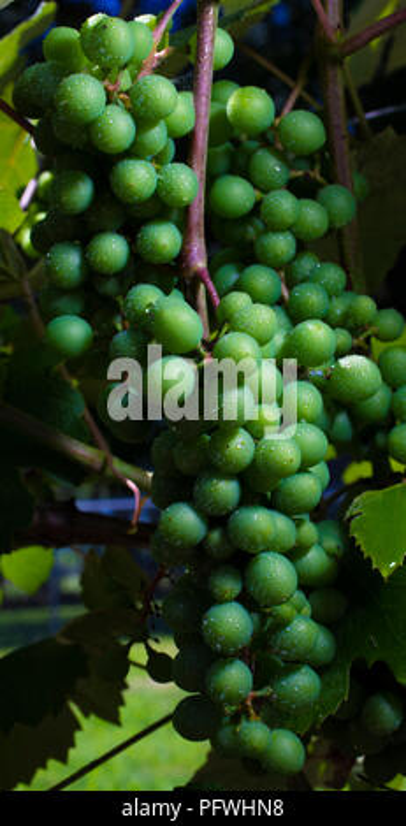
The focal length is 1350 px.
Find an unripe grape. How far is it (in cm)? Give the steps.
Pixel: (227, 628)
Opposite edges: (224, 654), (231, 603)
Size in pixels = √((231 - 224)² + (654 - 603)²) = 51 px
True size ≈ 1.3 cm
Depth = focal length × true size / size in pixels = 1350 × 1.3 / 51 = 34.4 cm
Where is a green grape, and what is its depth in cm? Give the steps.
Pixel: (39, 88)
Opposite edges: (14, 106), (64, 69)
Size in pixels = √((64 - 14)² + (106 - 69)²) = 62 px
True size ≈ 1.6 cm
Depth = focal length × true size / size in pixels = 1350 × 1.6 / 62 = 34.8 cm
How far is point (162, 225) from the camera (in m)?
0.347
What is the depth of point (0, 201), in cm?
41.3
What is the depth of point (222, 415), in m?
0.329
